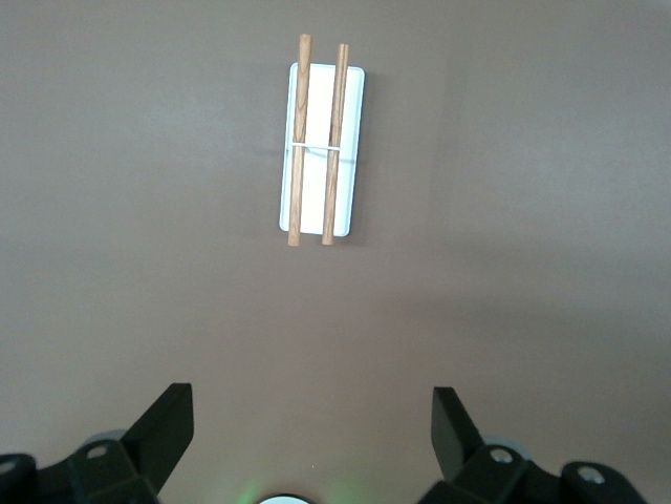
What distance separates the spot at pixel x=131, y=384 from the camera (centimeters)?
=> 68.4 centimeters
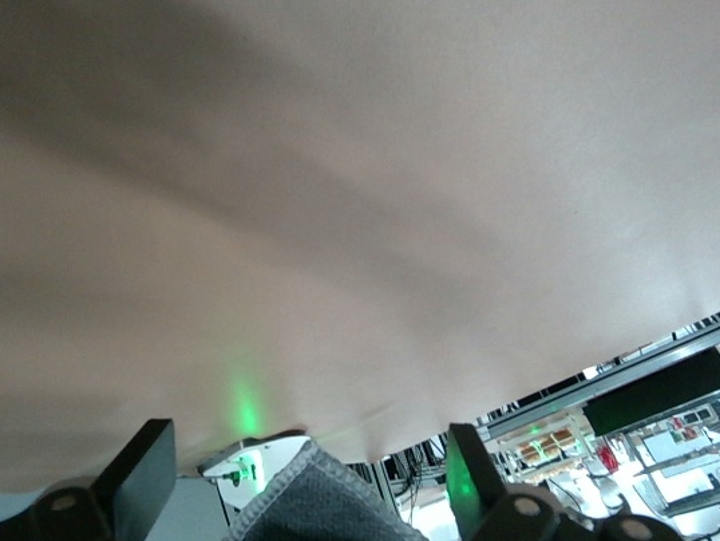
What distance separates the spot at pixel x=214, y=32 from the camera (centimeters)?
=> 25.3 centimeters
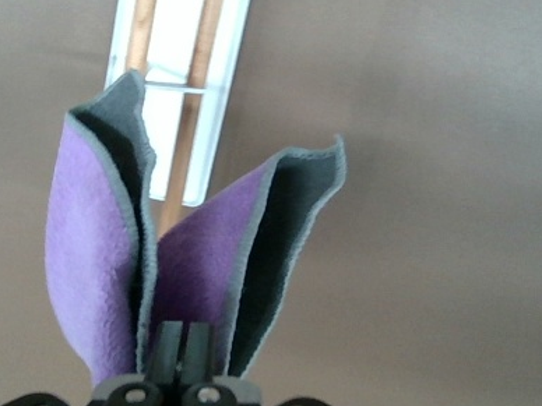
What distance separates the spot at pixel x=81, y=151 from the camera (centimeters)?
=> 21.5 centimeters
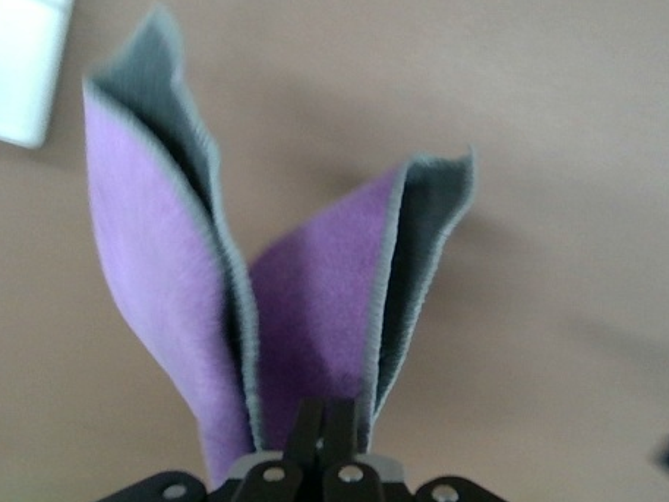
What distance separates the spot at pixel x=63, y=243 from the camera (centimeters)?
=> 50.3 centimeters
